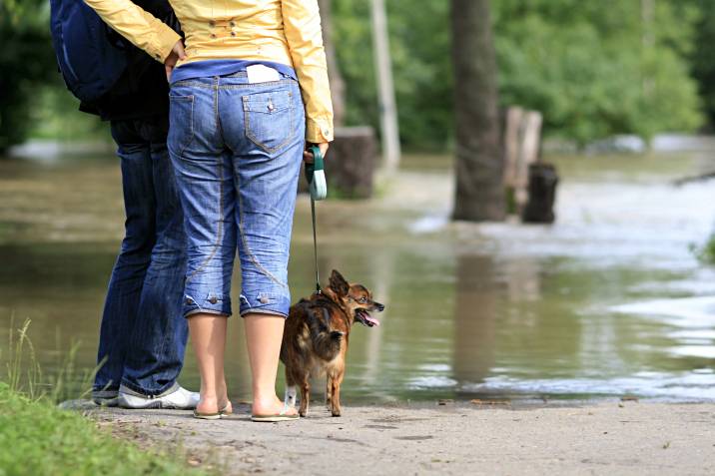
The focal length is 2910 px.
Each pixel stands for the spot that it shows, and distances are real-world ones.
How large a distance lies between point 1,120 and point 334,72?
1111 inches

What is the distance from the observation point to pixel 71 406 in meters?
12.0

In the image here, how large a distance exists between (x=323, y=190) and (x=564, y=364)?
508 centimetres

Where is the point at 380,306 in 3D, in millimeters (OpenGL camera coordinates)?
(101, -297, -12531)

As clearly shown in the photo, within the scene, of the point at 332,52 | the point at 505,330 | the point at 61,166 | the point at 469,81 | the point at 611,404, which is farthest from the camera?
the point at 61,166

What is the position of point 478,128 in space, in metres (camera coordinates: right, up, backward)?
(1.41, 1.28, -33.84)

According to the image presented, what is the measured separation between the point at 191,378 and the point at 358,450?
4.83 meters

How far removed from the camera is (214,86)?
432 inches

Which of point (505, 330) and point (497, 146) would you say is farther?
point (497, 146)

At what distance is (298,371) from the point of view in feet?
39.0

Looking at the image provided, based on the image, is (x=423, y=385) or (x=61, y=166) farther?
(x=61, y=166)

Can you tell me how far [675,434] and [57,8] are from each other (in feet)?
10.3

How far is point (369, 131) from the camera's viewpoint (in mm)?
41469

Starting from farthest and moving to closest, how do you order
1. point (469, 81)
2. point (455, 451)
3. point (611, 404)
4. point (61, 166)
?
point (61, 166) → point (469, 81) → point (611, 404) → point (455, 451)

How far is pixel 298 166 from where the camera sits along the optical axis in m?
11.3

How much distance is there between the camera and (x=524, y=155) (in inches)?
1432

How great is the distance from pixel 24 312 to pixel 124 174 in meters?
6.77

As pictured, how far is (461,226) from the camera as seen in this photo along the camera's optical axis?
33125mm

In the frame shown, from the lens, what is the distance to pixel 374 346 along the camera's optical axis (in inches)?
690

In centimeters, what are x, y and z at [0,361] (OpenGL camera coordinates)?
(-184, -64, -1500)

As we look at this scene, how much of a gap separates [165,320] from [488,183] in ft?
70.3

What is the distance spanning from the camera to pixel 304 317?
11867 mm
